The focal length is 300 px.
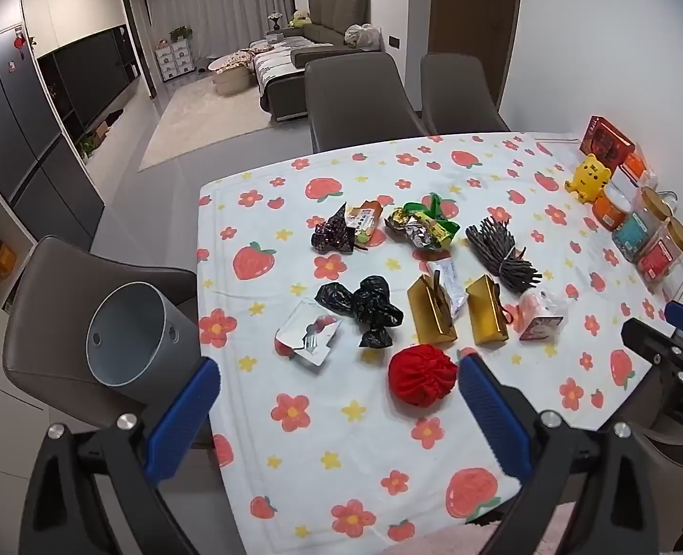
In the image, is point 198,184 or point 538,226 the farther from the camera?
point 198,184

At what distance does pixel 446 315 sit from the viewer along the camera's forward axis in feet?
1.263

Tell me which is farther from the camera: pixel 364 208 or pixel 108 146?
pixel 108 146

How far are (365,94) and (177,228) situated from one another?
136.0 centimetres

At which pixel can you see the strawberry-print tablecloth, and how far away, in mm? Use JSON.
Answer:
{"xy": [336, 422], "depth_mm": 350}

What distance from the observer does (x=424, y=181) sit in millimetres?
608

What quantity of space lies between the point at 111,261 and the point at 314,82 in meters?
0.863

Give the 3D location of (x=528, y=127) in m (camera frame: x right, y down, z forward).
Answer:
(0.874, -0.700, 1.047)

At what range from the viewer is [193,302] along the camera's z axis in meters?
0.800

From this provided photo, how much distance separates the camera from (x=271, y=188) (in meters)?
0.609

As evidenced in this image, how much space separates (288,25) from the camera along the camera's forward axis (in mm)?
3139

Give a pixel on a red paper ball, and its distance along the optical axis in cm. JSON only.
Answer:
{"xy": [422, 374], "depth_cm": 31.8}

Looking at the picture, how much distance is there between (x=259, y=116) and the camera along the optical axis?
2363 millimetres

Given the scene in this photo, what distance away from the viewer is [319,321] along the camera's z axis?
406 millimetres

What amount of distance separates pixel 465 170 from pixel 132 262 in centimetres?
181.4

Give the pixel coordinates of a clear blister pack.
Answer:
(309,334)

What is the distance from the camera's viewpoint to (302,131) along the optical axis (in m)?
2.142

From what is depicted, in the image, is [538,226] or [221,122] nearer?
[538,226]

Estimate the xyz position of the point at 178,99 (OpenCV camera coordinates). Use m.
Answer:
(-2.255, -2.471, 3.088)

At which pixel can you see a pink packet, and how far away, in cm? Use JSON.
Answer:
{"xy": [541, 313], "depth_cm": 36.1}

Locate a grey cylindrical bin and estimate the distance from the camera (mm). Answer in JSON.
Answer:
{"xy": [132, 337], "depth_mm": 574}

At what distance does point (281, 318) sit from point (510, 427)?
396 millimetres
